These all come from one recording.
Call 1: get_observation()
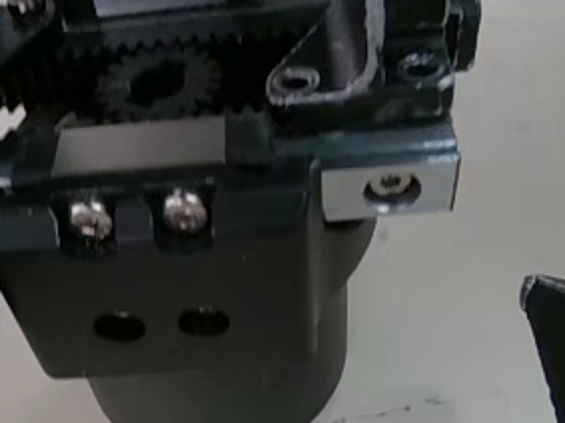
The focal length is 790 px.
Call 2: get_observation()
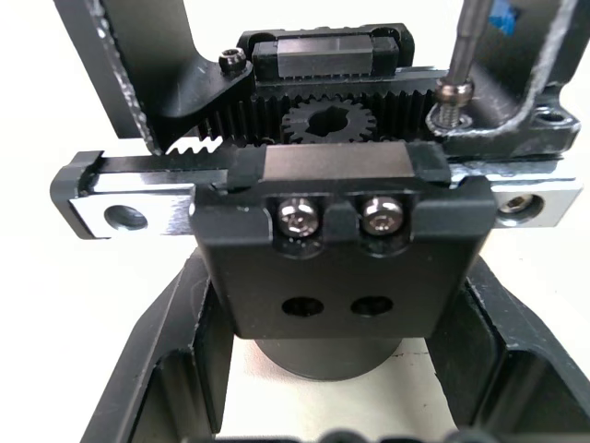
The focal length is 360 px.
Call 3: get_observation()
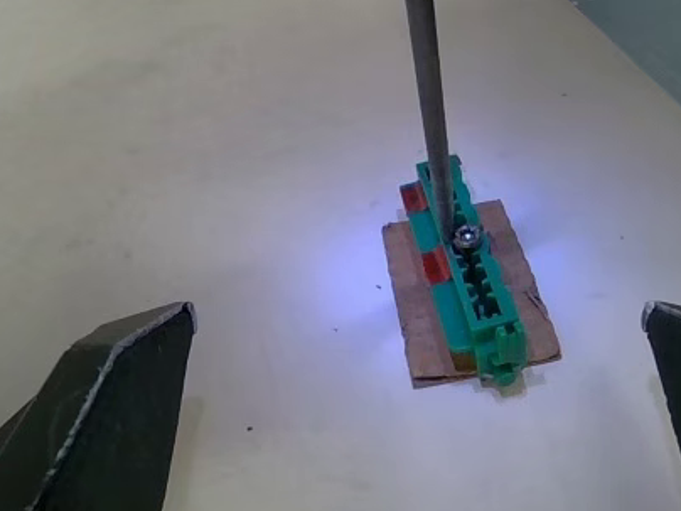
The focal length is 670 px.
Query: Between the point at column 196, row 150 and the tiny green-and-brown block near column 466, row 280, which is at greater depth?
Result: That would be the point at column 196, row 150.
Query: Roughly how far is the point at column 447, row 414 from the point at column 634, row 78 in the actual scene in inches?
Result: Best guess: 4.3 inches.
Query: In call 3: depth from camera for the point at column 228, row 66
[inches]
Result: Somewhere near 8.4 inches.
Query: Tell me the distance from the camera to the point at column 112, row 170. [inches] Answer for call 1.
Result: I'd say 3.0 inches.
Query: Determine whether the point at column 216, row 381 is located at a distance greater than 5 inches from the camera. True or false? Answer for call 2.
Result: False
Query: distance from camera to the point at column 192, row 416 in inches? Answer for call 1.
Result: Roughly 4.5 inches.
